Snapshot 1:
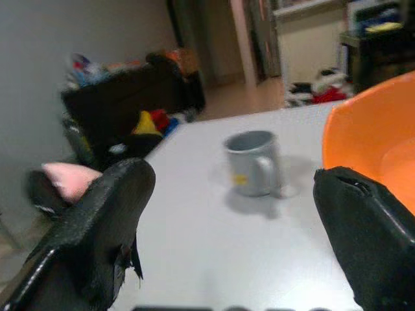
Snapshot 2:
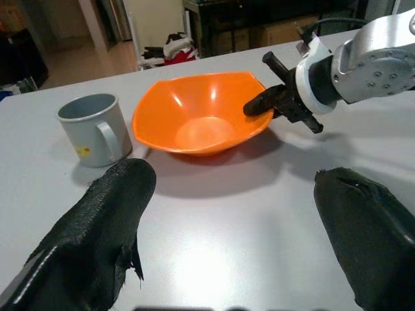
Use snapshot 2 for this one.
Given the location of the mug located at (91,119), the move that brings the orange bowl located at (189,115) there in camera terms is 11.1 centimeters left, 2.2 centimeters down and 10.6 centimeters back.
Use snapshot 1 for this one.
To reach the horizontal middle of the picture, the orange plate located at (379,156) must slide left.
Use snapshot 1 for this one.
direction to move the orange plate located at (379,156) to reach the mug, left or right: left
